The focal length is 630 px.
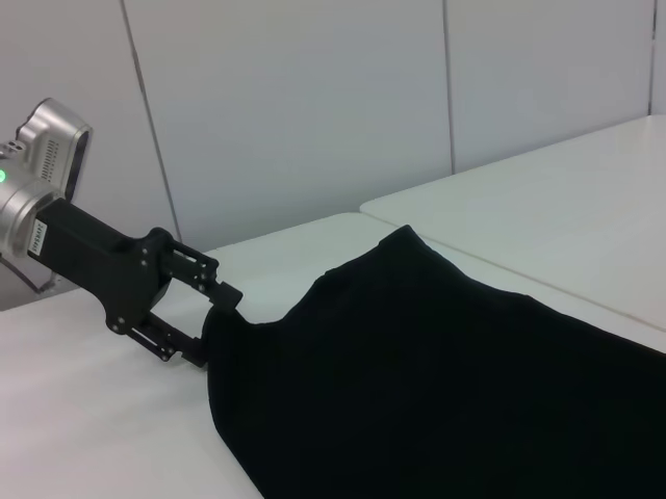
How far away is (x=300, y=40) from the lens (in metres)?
0.769

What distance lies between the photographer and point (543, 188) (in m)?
0.790

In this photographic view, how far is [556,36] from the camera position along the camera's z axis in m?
0.937

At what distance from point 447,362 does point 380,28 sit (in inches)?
20.30

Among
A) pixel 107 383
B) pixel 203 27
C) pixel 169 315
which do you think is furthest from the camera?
pixel 203 27

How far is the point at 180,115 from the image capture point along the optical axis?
2.424ft

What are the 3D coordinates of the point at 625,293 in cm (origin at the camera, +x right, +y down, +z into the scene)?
(22.9, 3.4, 50.8)

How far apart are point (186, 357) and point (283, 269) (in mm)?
191

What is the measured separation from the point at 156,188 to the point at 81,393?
0.330 meters

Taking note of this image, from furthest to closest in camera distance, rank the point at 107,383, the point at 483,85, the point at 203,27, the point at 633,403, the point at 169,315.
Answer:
the point at 483,85 > the point at 203,27 > the point at 169,315 > the point at 107,383 > the point at 633,403

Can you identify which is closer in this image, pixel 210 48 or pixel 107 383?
pixel 107 383

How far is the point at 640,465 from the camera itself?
1.083ft

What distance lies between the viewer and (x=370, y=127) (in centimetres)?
84.7

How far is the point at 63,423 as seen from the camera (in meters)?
0.443

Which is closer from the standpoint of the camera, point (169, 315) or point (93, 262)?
point (93, 262)

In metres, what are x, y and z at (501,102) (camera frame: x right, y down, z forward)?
(0.237, -0.218, 0.929)

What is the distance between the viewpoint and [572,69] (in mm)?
971

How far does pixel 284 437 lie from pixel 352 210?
0.516 m

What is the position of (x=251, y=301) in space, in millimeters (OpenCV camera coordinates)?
(-83, 48, 591)

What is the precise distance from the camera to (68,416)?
0.451 metres

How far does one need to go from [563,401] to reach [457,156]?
1.925 feet

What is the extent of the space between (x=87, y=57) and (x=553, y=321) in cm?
54.1

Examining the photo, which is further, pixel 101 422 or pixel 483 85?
pixel 483 85
